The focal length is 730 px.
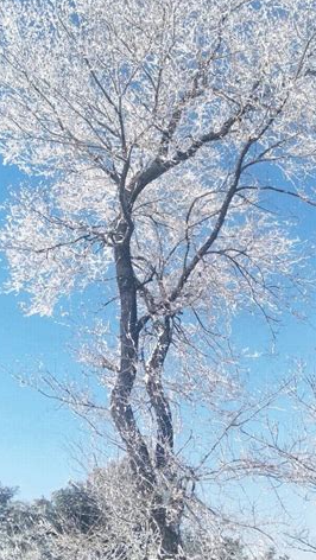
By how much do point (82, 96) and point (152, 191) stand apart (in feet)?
4.56

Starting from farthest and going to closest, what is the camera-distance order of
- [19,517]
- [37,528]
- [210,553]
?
[19,517], [37,528], [210,553]

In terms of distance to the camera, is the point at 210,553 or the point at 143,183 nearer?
the point at 210,553

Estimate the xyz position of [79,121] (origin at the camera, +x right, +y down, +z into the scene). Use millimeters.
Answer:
(-639, -1288, 5896)

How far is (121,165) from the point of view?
613cm

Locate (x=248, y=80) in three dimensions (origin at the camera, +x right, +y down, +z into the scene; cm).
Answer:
(71, -158, 564)

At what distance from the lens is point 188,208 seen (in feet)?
22.1

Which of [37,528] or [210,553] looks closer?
[210,553]

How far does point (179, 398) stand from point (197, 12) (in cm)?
299

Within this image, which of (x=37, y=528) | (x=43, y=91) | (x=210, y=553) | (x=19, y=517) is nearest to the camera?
(x=210, y=553)

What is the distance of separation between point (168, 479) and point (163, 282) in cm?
165

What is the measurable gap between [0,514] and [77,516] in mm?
2005

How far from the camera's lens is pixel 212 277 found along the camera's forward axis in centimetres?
644

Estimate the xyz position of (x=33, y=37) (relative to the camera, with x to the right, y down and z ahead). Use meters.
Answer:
(-1.00, -1.95, 5.83)

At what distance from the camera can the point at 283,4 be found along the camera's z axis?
5599 millimetres

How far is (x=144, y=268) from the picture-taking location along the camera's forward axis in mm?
6566

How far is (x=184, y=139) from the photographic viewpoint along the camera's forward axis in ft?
20.0

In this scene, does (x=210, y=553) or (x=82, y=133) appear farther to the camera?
(x=82, y=133)

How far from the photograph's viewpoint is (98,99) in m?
5.73

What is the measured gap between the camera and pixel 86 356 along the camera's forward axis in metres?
5.64

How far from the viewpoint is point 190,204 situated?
6.45 m

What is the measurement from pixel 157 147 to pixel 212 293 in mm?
1472

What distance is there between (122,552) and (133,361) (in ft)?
4.56
